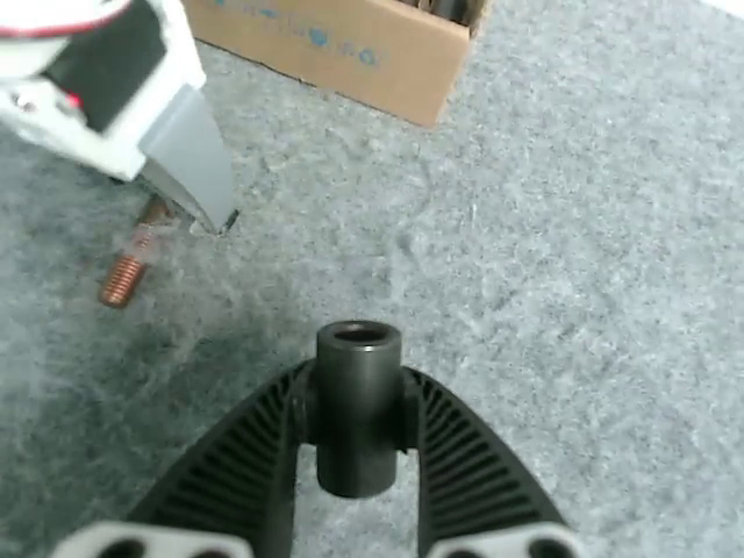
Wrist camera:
### Camera-to-box range, in centimeters? Answer in JSON.
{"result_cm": 22.4}

### How long would the black sleeve be if I held it up to a ruler, in centimeters? Answer in JSON.
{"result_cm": 3.9}

### Of the bolt and the black sleeve, which lies nearer to the camera? Answer in JSON.
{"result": "black sleeve"}

### How wide must the gripper open to fit around the black sleeve, in centimeters? Answer in JSON.
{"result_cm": 1.9}

